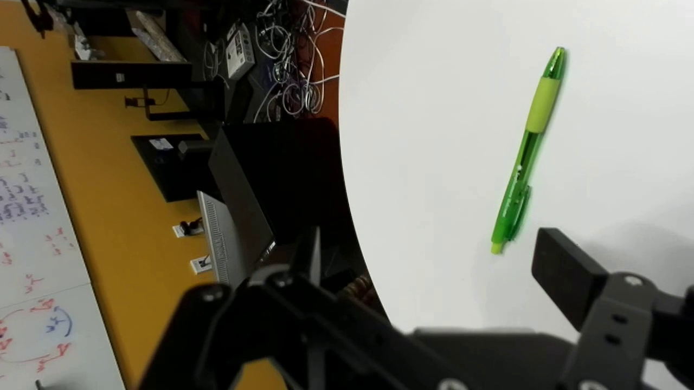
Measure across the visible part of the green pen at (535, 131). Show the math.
Real span ≈ 13.4 cm
Opposite edges: (499, 253), (561, 47)
Apparent span = sqrt((561 - 499)^2 + (253 - 47)^2) = 215 px
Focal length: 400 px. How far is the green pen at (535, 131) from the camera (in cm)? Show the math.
Depth = focal length * real span / apparent span = 400 * 13.4 / 215 = 24.9 cm
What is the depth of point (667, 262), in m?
0.20
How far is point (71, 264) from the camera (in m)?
1.58
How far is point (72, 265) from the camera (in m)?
1.58
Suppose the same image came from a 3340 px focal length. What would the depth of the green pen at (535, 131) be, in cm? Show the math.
Depth = focal length * real span / apparent span = 3340 * 13.4 / 215 = 208.2 cm
